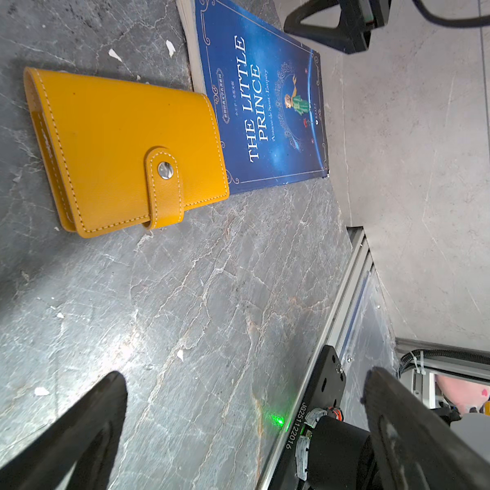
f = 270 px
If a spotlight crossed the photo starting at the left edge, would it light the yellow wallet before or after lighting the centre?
before

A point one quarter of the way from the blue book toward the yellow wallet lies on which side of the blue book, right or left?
left

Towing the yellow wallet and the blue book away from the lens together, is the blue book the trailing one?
no

